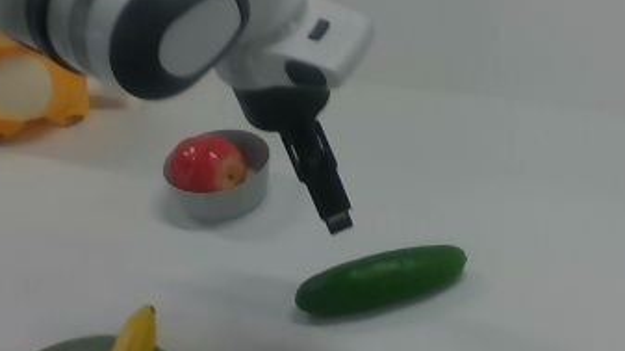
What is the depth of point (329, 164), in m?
0.88
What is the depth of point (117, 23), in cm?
72.7
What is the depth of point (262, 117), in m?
0.89
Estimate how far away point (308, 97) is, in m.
0.88
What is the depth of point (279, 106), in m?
0.87
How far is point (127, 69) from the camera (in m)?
0.74
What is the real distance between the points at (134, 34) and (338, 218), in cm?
28.3
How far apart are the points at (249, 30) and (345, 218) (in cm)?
20.5
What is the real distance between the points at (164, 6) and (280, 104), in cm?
17.1
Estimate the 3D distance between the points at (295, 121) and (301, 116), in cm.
0.6
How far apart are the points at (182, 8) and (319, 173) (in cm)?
20.8
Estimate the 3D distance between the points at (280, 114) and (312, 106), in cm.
2.7
